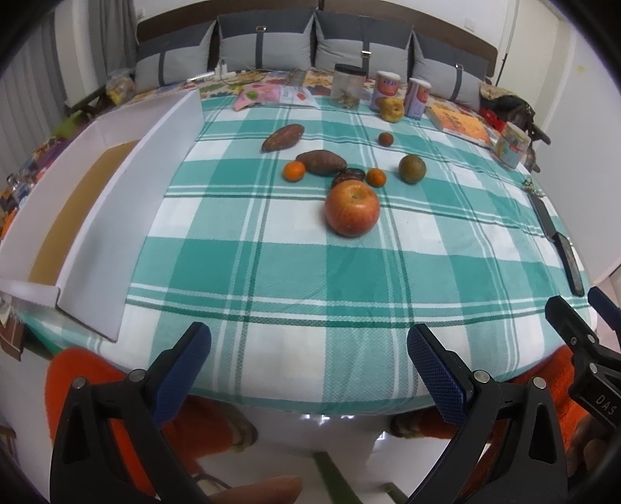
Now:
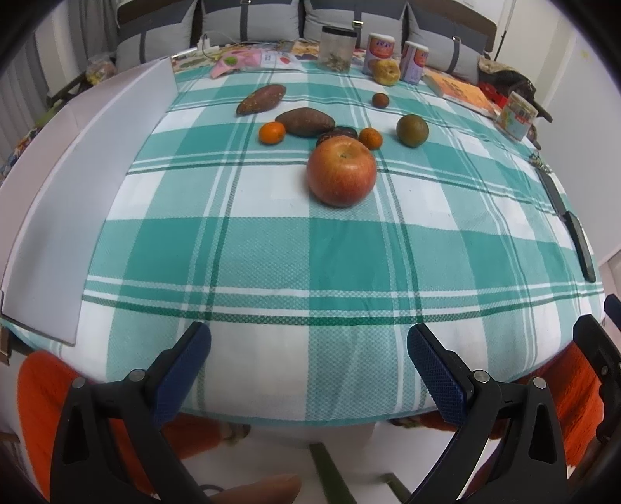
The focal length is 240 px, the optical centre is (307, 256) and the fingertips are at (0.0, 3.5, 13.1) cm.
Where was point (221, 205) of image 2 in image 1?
[254, 232]
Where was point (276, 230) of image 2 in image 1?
[299, 253]
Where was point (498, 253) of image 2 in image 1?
[482, 273]
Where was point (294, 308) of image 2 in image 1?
[314, 314]
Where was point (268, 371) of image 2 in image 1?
[293, 361]
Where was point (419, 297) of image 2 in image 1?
[412, 307]
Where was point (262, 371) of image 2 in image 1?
[288, 361]
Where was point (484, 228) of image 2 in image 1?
[471, 252]
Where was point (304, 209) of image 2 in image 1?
[322, 238]
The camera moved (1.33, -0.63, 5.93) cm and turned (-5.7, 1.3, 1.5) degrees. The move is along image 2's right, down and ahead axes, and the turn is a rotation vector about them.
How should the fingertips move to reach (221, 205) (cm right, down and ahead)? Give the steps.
Match in image 1: (254, 232)
Lens distortion: too large to triangulate
Estimated depth ≈ 22.7 cm
Right of the camera ≈ -8.7 cm
Down from the camera ≈ -5.1 cm
Offset = (right, down, depth) - fingertips = (-8.7, -5.1, 22.7) - (0.0, 3.5, 13.1) = (-8.7, -8.6, 9.6) cm
Between the fingers? no
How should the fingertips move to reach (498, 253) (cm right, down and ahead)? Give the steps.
Match in image 1: (482, 273)
Lens distortion: too large to triangulate
Estimated depth ≈ 22.2 cm
Right of the camera ≈ 23.1 cm
Down from the camera ≈ -0.4 cm
Offset = (right, down, depth) - fingertips = (23.1, -0.4, 22.2) - (0.0, 3.5, 13.1) = (23.1, -3.9, 9.1) cm
Between the fingers? no
